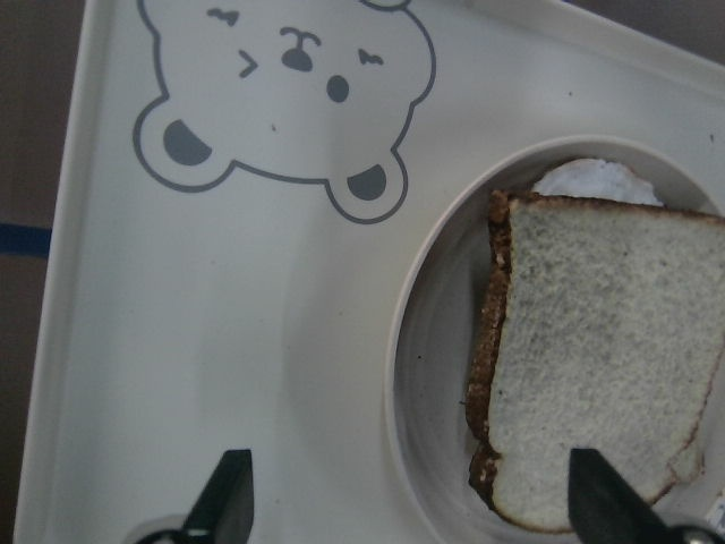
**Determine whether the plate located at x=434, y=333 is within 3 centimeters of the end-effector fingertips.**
No.

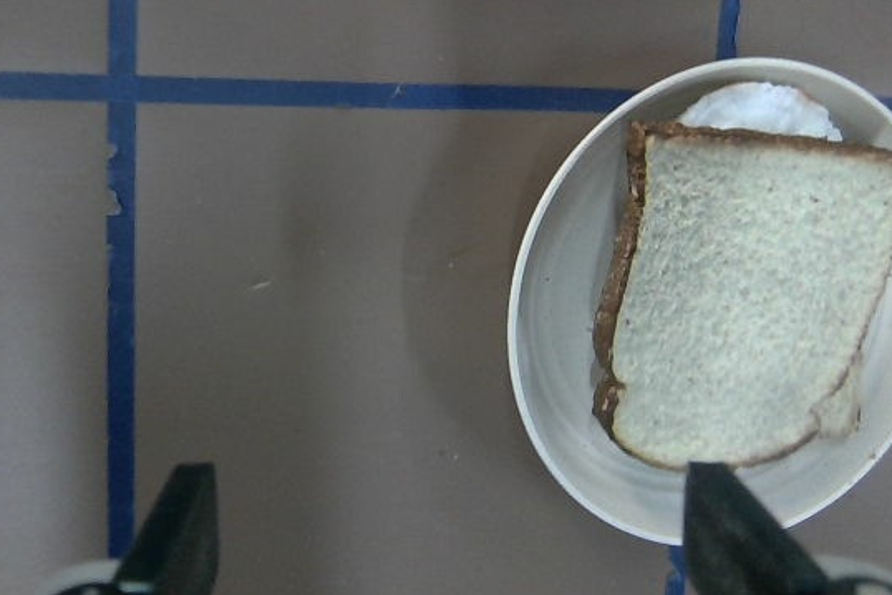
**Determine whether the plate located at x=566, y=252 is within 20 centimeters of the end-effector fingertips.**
Yes.

